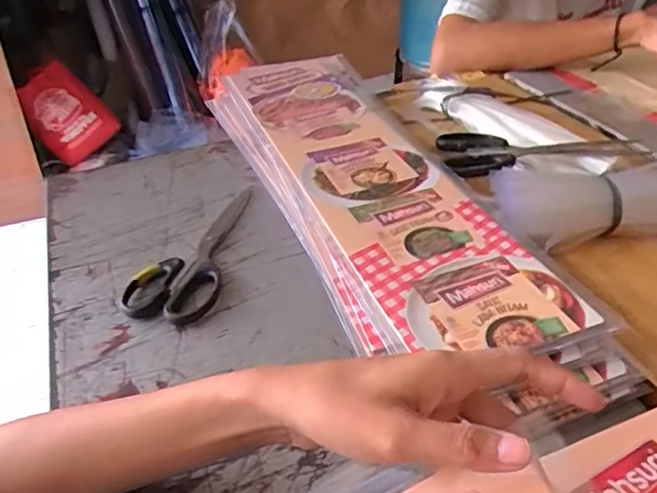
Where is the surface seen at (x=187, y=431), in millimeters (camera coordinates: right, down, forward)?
(-68, 90, 291)

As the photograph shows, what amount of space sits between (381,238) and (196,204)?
0.22 meters

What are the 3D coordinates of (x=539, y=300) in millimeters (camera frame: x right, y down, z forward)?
(139, 36, 393)

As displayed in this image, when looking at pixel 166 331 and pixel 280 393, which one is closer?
pixel 280 393

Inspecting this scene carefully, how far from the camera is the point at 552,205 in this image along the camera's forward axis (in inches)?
18.64

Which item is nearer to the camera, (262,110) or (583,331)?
(583,331)

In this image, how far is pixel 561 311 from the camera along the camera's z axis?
385 mm

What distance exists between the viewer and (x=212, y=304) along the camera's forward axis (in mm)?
464

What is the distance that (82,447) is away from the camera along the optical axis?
11.85 inches

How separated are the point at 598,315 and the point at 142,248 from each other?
0.38 metres

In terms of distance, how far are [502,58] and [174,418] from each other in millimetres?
681

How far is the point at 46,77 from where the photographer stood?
2284mm

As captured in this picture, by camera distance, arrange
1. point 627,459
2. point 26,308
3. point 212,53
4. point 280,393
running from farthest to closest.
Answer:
1. point 212,53
2. point 26,308
3. point 627,459
4. point 280,393

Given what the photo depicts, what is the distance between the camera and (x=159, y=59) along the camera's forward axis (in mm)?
2692

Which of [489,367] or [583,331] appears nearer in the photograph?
[489,367]

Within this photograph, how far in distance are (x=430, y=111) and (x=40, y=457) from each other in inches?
21.90

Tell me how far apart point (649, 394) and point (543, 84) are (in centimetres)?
49.3

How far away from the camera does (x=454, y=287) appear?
0.41 m

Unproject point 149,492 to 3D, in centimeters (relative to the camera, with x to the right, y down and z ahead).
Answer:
(-10.2, 14.0, 34.0)

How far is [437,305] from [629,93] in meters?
0.48

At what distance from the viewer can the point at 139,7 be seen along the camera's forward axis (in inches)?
98.57

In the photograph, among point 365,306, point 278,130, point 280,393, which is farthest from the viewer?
point 278,130

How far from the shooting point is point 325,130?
0.62 m
